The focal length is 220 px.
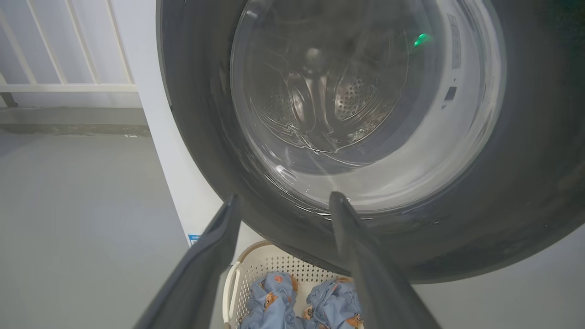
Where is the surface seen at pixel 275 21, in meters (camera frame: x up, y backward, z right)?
(0.188, -0.308, -0.022)

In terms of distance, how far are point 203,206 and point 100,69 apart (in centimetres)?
104.9

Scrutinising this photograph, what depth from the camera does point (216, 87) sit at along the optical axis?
314 mm

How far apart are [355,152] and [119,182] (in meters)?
0.879

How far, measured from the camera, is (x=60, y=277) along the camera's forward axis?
526 millimetres

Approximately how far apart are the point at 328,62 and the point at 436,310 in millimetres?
586

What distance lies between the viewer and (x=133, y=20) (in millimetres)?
275

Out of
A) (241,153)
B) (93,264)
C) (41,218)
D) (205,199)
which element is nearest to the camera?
(241,153)

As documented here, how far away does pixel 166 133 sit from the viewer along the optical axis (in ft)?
1.203

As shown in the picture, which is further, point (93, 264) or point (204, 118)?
point (93, 264)

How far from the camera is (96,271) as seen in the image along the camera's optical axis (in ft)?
1.791

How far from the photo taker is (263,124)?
0.388 meters

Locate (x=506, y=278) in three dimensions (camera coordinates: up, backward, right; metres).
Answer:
(-0.316, -0.563, 0.564)

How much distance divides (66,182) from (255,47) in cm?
97.6

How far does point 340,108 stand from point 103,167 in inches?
39.81

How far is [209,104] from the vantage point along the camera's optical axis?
31.9 centimetres

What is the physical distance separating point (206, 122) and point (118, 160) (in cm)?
89.2

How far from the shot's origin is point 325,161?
43.5 cm

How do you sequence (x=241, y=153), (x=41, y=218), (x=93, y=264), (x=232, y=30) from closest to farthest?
1. (x=232, y=30)
2. (x=241, y=153)
3. (x=93, y=264)
4. (x=41, y=218)

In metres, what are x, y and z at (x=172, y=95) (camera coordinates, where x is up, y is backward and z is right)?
(0.084, -0.304, -0.161)

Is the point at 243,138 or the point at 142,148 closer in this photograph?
the point at 243,138

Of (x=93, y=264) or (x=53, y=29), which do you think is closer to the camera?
(x=93, y=264)

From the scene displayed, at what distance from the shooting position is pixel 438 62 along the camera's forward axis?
0.328 metres
